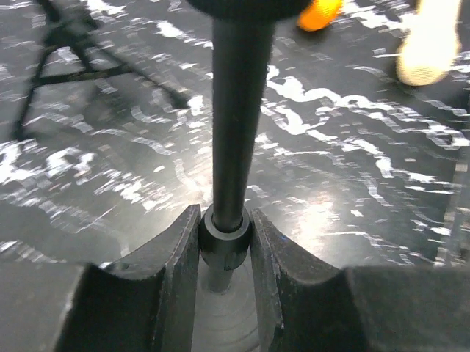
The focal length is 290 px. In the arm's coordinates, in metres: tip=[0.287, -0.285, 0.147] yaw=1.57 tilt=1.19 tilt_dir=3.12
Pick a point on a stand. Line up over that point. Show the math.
Stand: at (69, 29)
Going straight down, the gripper lands at: (225, 213)
Error right in the picture ≈ -0.126 m
Error up in the picture ≈ 0.155 m
Picture right, in the arm's axes = (cos(yaw), sin(yaw)) = (cos(1.57), sin(1.57)) = (0.001, 1.000)
Picture up, in the arm's axes = (-sin(yaw), cos(yaw)) = (-1.000, 0.001)
Move = error right * picture right + error up * picture up = -0.126 * (0.001, 1.000) + 0.155 * (-1.000, 0.001) = (-0.155, -0.126) m
Target = tip + move = (0.287, -0.285) + (-0.155, -0.126) = (0.132, -0.411) m
Distance to move = sqrt((-0.155)^2 + (-0.126)^2) = 0.200 m
Lined up already (within 0.02 m)? 0.200 >= 0.02, so no
